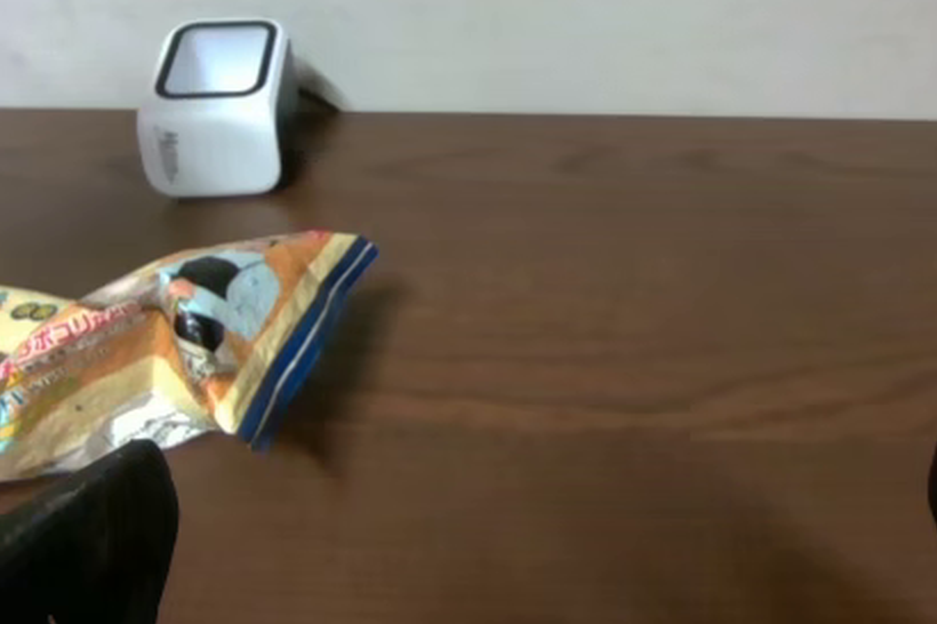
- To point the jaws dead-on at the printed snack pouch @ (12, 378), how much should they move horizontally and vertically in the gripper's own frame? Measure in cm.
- To line the gripper up with the printed snack pouch @ (12, 378) in its own frame, it should move 20.9 centimetres left and 10.4 centimetres down.
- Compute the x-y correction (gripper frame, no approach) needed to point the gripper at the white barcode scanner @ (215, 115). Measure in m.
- It's 0.205 metres left and 0.058 metres down in the gripper's frame.
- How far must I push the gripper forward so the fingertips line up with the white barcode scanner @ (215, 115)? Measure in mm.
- 380 millimetres forward.
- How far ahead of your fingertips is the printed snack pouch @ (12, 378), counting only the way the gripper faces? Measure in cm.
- Still 16.6 centimetres.
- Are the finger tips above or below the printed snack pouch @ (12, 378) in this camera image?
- In the camera image, the finger tips are below the printed snack pouch @ (12, 378).
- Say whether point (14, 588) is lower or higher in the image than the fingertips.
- In the image, point (14, 588) appears lower than the fingertips.
